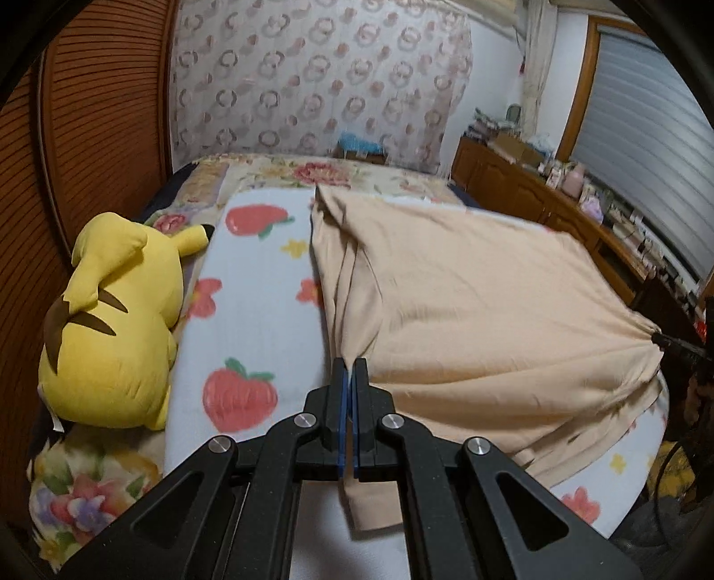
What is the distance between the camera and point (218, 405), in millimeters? 141 mm
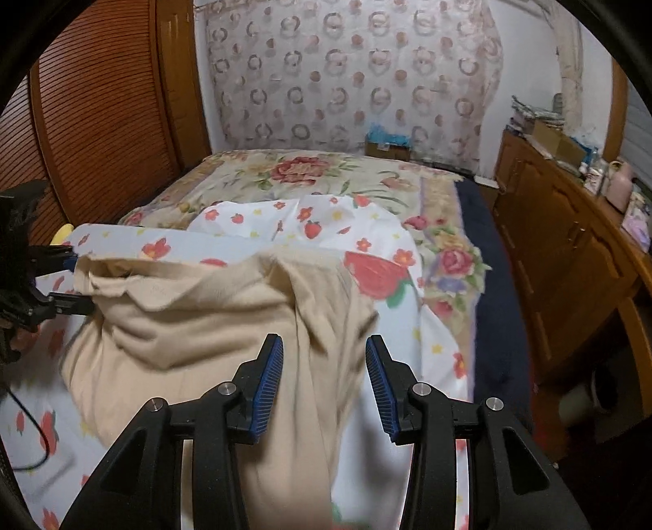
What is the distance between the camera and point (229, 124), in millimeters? 1777 mm
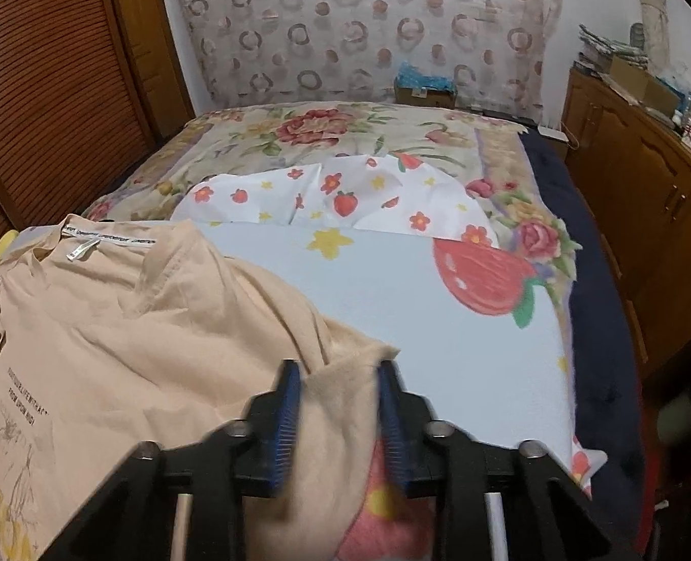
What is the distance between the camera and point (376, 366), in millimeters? 109 mm
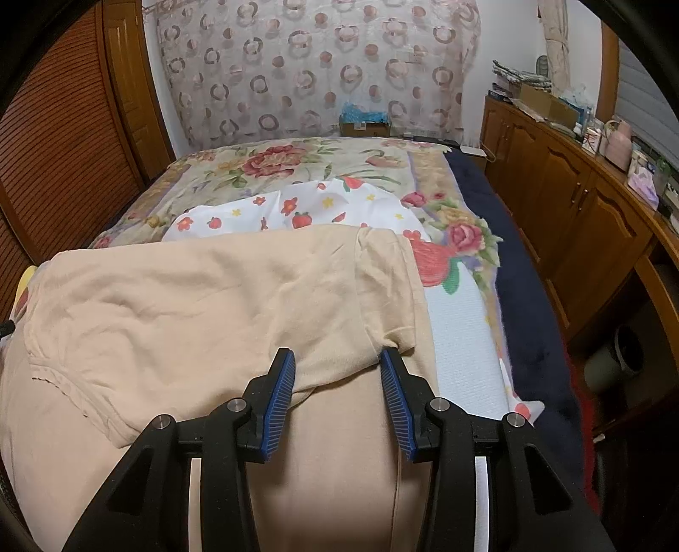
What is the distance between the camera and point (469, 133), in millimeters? 1508 mm
